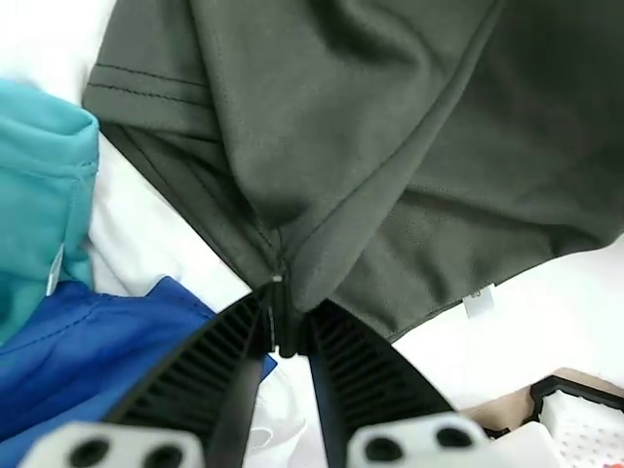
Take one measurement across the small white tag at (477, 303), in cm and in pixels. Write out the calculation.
Actual size ≈ 1.4 cm
Edge pixels: (466, 310), (493, 296)
Apparent size = √((493 - 466)² + (310 - 296)²) = 30 px
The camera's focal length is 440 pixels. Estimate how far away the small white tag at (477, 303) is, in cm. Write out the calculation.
Depth = focal length · actual size / apparent size = 440 · 1.4 / 30 = 20.5 cm
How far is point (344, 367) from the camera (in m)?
0.096
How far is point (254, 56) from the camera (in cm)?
15.0
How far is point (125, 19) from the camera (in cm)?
14.8
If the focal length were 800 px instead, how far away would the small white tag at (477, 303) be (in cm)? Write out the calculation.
Depth = focal length · actual size / apparent size = 800 · 1.4 / 30 = 37.3 cm
